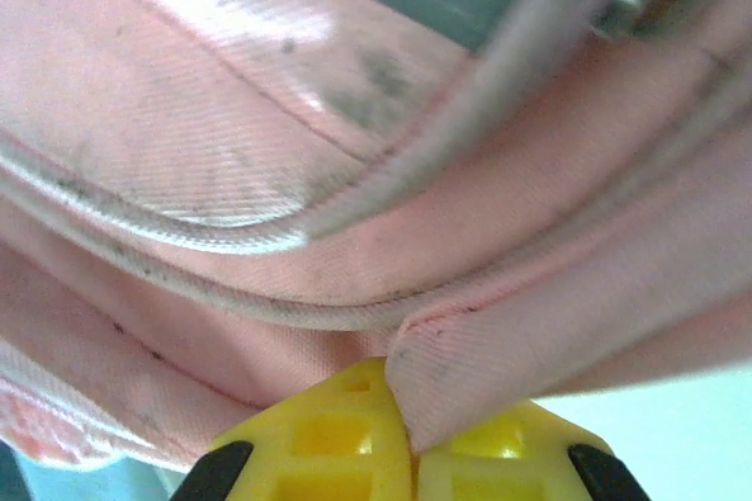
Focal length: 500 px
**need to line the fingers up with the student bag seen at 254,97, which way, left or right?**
Left

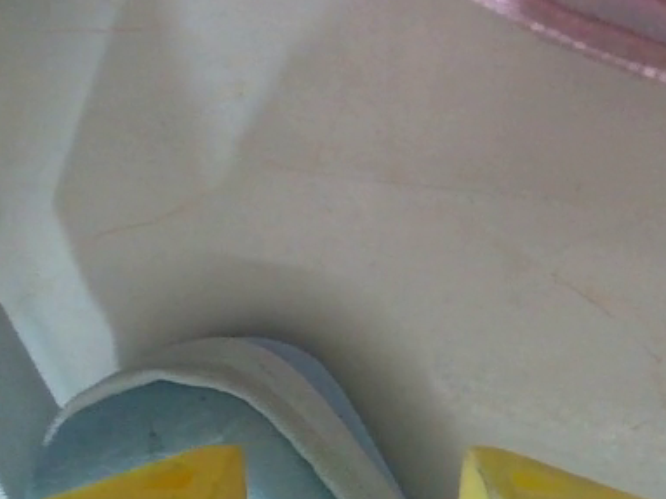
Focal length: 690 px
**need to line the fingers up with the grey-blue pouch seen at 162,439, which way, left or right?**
Left

